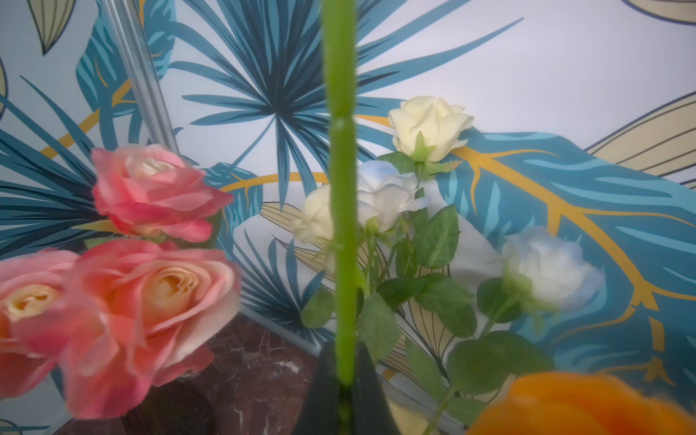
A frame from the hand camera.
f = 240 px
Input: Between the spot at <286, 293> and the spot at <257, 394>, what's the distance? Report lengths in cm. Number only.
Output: 18.0
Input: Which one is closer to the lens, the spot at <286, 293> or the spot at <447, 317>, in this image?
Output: spot at <447, 317>
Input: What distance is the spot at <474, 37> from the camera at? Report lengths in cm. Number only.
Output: 23.8
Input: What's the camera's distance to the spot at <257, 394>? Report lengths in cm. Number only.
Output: 46.9
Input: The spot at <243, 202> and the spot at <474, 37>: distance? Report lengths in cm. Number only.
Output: 44.2
